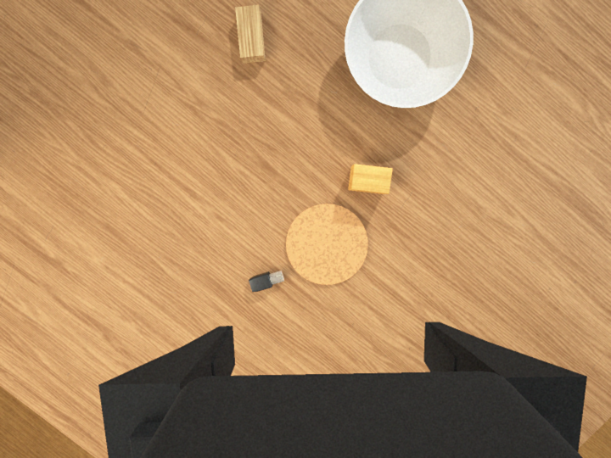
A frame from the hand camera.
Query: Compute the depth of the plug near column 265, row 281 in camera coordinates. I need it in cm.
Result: about 37.9 centimetres
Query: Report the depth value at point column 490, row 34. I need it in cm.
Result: about 35.7 centimetres
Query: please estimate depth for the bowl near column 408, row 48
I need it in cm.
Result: about 35.7 centimetres
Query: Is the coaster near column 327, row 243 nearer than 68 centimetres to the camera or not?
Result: yes
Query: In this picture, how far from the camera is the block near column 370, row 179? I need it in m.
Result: about 0.346 metres
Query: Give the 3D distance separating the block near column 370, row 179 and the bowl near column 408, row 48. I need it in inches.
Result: about 6.0 inches
